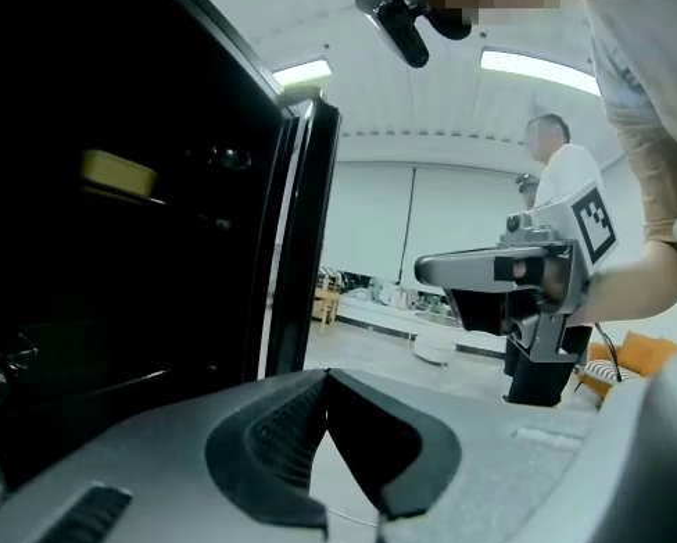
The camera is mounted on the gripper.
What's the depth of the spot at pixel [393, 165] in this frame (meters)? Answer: 3.026 m.
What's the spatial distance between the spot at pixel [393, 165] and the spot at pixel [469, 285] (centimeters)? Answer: 341.8 cm.
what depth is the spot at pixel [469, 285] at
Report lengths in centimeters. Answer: 14.9 cm.
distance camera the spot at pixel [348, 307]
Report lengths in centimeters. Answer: 280.9 cm.
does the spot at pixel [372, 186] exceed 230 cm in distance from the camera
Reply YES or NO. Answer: YES.
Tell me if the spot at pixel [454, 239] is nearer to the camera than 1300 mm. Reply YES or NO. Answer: NO.
